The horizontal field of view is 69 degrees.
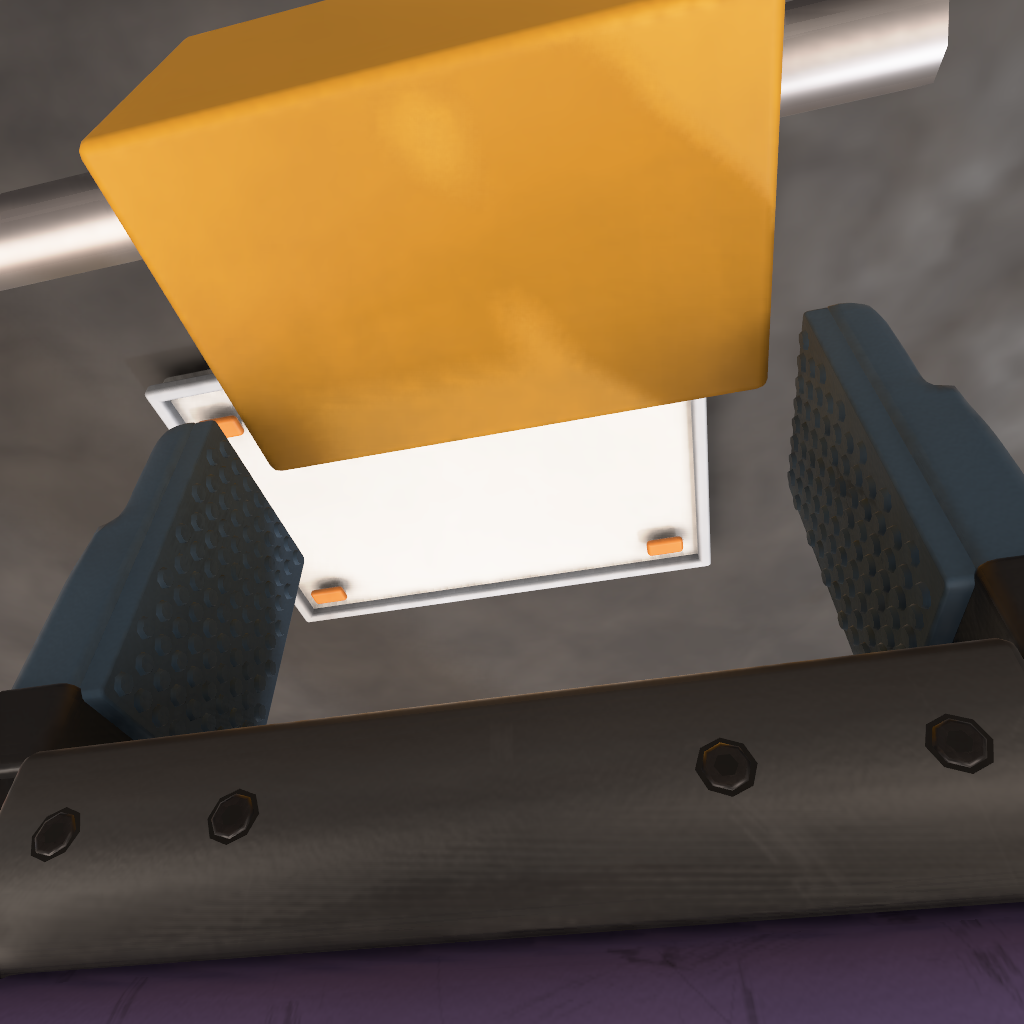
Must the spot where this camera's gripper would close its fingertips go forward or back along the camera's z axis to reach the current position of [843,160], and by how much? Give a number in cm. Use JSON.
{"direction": "forward", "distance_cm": 12.3}

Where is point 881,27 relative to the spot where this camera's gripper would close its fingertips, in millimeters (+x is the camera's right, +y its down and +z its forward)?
(65, -76, 1)

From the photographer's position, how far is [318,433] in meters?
0.130

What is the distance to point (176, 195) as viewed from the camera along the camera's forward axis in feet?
0.327

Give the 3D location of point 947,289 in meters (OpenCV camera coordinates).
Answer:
(0.170, -0.087, 0.290)

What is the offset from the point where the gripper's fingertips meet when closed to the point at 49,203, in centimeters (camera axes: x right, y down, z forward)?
(-9.7, -5.4, 2.3)

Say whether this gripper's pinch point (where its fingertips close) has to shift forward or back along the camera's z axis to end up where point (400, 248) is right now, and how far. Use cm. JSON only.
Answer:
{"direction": "back", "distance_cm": 2.5}

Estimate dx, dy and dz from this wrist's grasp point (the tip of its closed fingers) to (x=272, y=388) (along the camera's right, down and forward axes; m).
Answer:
(-0.040, -0.010, -0.008)

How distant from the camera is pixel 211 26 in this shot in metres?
0.222

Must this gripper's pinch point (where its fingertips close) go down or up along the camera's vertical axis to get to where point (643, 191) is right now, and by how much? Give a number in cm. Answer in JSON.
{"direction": "up", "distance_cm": 3.3}

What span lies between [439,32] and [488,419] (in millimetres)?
57

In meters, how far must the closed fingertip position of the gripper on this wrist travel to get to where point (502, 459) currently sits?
0.208

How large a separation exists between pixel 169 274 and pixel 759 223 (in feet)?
0.278

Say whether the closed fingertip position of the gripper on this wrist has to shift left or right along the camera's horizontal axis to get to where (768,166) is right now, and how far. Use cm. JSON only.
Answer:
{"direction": "right", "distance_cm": 3.3}

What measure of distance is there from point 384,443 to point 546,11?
0.228ft

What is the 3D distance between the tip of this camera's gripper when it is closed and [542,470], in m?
0.213

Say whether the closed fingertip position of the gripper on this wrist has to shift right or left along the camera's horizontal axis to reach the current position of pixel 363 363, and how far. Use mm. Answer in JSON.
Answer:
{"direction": "left", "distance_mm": 25}

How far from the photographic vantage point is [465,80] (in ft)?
0.295

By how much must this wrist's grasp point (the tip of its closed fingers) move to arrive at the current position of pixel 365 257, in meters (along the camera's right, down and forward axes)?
(-0.022, -0.026, -0.025)

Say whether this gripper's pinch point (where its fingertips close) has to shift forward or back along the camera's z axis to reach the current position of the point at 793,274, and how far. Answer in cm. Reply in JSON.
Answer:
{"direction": "forward", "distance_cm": 15.3}
